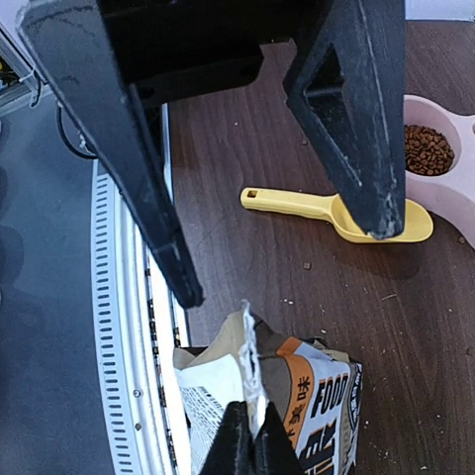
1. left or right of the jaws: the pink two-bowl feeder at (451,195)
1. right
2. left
1. right
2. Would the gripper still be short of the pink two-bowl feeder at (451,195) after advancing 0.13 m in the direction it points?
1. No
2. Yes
2. Yes
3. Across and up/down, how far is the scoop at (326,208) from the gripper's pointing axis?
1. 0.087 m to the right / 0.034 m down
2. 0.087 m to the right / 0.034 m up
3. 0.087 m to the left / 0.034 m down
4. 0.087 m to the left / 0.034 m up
1. 0.087 m to the right / 0.034 m down
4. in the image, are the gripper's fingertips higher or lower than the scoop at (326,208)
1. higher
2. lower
2. lower
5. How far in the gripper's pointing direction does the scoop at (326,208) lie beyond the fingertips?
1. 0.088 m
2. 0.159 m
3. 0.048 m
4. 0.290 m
4. 0.290 m
